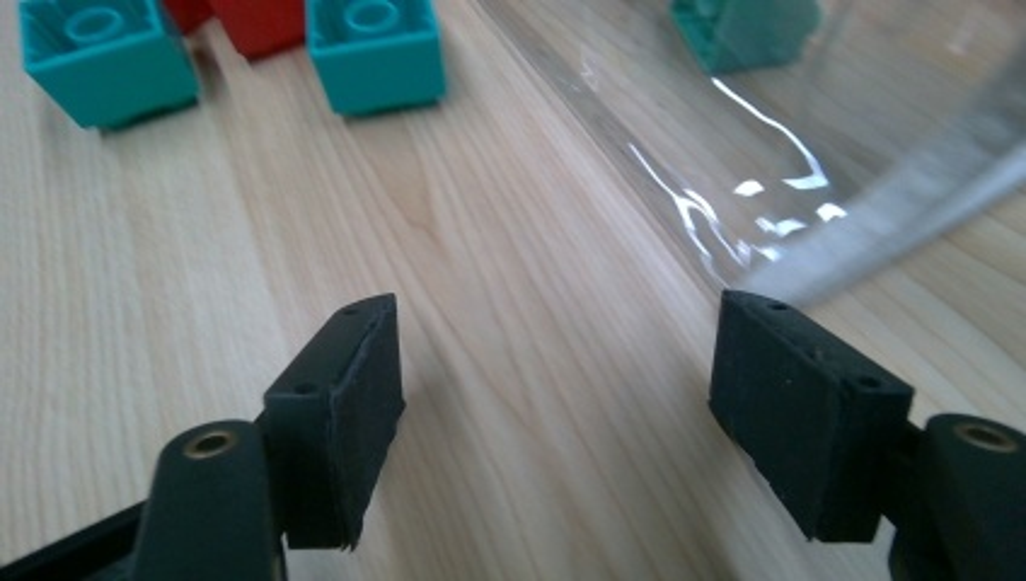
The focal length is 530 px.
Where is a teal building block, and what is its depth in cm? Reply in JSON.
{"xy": [371, 37], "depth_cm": 13.3}
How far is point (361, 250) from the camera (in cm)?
12.5
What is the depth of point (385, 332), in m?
0.08
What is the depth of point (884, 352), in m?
0.11
